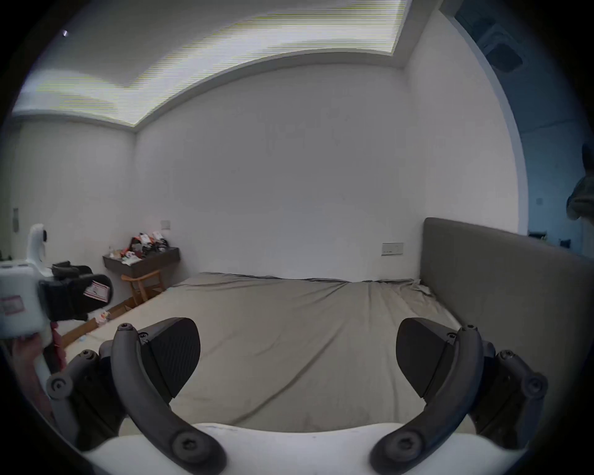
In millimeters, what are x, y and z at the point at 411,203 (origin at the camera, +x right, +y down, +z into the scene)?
(849, -256, 1121)

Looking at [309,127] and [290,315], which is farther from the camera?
[309,127]

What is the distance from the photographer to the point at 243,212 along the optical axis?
4.514 feet

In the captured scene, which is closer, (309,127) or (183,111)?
(309,127)

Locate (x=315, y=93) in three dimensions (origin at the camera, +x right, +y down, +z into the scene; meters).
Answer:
(0.150, -1.147, 1.092)

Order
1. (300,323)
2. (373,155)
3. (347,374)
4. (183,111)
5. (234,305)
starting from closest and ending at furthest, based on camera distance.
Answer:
(347,374), (300,323), (234,305), (373,155), (183,111)

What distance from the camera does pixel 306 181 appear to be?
1242 mm

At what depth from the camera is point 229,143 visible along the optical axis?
1287 millimetres

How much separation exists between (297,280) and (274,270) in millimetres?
203

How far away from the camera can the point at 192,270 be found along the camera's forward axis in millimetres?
1599

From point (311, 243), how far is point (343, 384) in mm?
986

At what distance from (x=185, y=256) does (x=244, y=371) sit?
1.472 m

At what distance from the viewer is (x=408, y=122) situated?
999mm

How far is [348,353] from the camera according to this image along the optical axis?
59.4 centimetres

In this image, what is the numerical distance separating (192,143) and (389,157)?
173.2 cm

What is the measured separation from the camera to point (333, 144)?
1.153 meters

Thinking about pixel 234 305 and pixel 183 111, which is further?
pixel 183 111

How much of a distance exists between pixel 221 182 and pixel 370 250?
132.4 cm

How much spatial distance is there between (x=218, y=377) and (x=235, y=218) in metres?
1.166

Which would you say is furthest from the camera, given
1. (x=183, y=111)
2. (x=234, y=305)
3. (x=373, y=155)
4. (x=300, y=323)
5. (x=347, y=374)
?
(x=183, y=111)

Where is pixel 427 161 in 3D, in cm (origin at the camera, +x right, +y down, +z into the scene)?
(98.4, -57.6, 101.4)

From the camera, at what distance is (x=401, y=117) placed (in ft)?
3.288

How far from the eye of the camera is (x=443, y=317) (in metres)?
0.669
